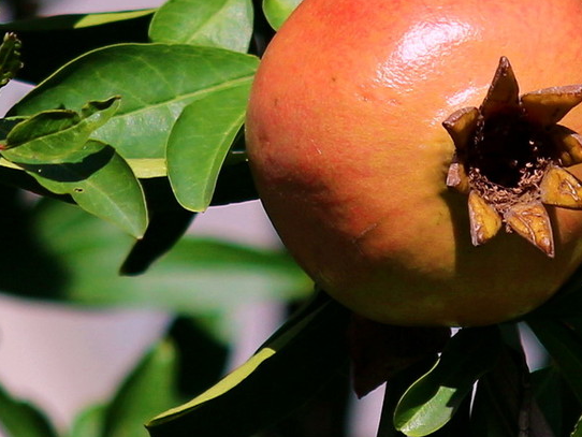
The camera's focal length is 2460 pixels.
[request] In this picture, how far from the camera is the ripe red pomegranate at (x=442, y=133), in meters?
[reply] The depth is 0.477 m.
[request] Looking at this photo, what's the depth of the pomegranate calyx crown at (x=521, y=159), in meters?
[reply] That's 0.484 m.
